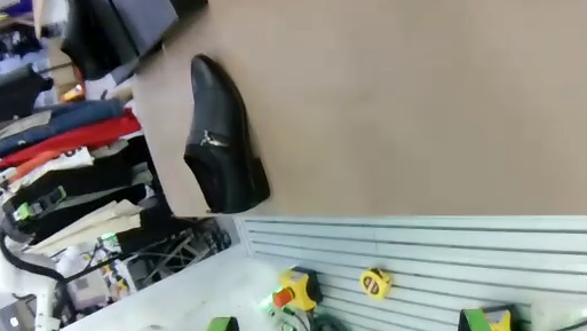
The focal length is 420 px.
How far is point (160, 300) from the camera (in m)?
1.885
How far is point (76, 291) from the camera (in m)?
3.281
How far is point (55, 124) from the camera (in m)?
1.481
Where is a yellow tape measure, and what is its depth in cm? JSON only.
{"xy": [375, 281], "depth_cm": 75.7}
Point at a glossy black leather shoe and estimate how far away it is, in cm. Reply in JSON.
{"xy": [230, 175], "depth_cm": 62.8}
